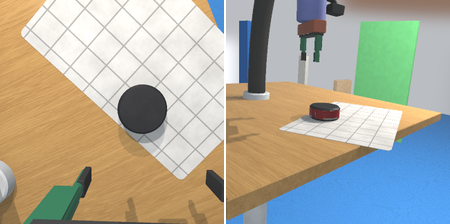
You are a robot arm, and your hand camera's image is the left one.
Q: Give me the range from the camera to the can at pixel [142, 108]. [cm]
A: About 24.0 cm.
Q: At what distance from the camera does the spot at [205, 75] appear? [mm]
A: About 259 mm.
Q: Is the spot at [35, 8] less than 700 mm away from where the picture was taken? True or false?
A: True.
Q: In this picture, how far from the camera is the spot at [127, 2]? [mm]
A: About 259 mm.
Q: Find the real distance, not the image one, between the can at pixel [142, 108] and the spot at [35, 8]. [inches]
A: About 10.3 in.
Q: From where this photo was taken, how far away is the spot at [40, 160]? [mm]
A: About 302 mm.
